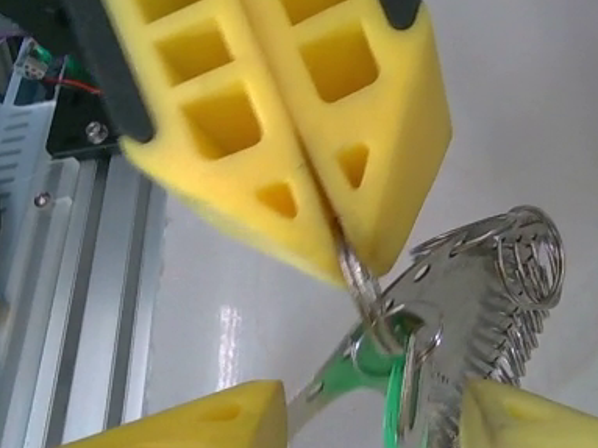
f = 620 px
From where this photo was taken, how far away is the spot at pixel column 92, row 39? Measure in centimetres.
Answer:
9.8
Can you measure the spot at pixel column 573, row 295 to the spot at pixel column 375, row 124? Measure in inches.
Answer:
8.8
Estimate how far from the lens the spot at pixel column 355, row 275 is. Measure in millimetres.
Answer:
89
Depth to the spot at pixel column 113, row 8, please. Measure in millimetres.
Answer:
97
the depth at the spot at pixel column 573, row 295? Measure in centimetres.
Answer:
27.3
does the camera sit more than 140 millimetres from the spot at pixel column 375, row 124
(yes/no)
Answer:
no
